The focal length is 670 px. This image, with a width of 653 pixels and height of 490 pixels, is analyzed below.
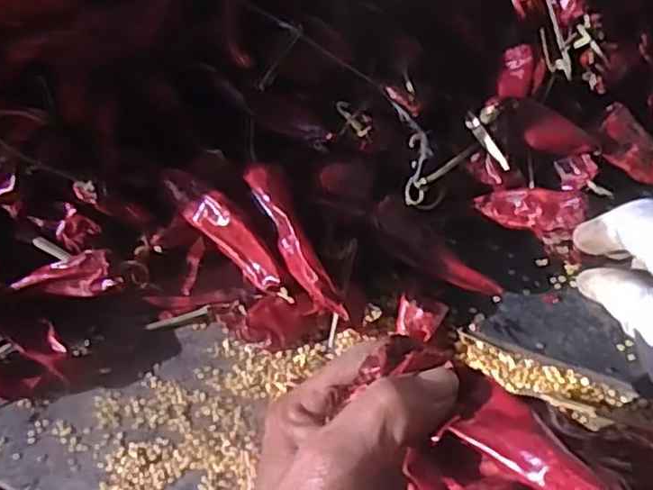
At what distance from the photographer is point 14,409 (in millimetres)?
393

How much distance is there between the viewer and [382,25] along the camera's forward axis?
1.413 ft

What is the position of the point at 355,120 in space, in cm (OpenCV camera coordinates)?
(1.7, -7.5, 40.3)

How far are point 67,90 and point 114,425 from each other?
21.0 cm

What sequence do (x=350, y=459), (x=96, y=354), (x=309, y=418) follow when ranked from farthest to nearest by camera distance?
(x=96, y=354) → (x=309, y=418) → (x=350, y=459)

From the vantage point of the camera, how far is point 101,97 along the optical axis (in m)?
0.419

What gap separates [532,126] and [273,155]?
0.547 ft

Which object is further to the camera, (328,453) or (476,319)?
(476,319)

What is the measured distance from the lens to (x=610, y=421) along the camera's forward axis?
1.233 ft

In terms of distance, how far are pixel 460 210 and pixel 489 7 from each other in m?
0.141

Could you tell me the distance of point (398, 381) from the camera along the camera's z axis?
239 millimetres

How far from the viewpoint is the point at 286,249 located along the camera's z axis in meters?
0.382

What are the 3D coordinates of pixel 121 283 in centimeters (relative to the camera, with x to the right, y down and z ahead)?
(-12.4, 2.3, 39.6)

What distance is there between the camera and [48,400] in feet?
1.298

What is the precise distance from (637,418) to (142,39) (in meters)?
0.372

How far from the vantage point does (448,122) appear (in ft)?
1.436

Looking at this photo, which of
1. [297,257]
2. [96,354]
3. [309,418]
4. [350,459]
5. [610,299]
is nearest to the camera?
[350,459]

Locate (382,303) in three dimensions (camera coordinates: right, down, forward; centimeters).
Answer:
(3.4, 3.6, 41.4)

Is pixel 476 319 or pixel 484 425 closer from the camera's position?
pixel 484 425

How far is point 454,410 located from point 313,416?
5.5 cm

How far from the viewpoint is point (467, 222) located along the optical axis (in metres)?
0.431

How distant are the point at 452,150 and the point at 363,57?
0.275ft

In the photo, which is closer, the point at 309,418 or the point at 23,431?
the point at 309,418
